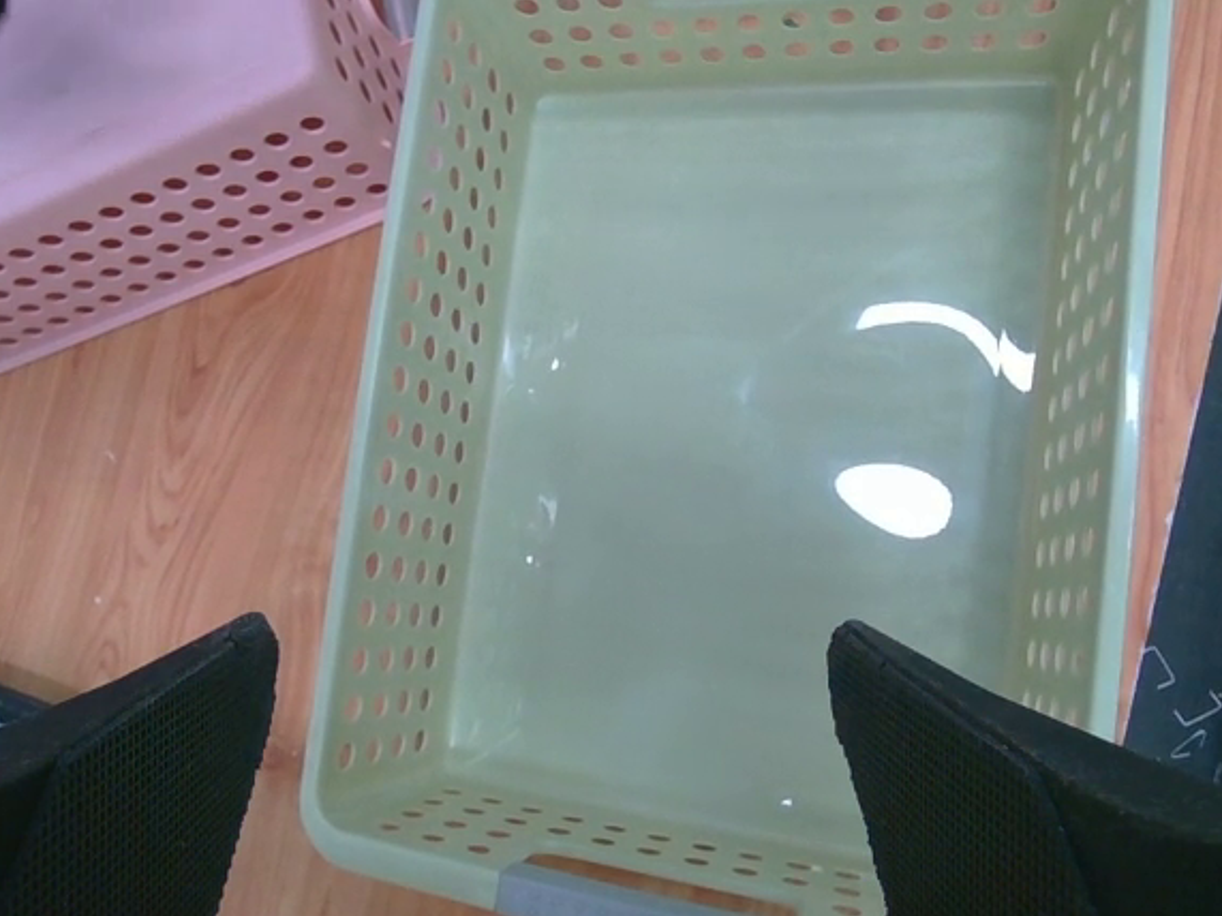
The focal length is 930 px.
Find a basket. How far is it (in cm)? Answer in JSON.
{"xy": [747, 422], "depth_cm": 32.7}
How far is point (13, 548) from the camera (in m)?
0.422
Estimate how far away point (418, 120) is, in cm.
29.2
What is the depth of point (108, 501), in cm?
40.8
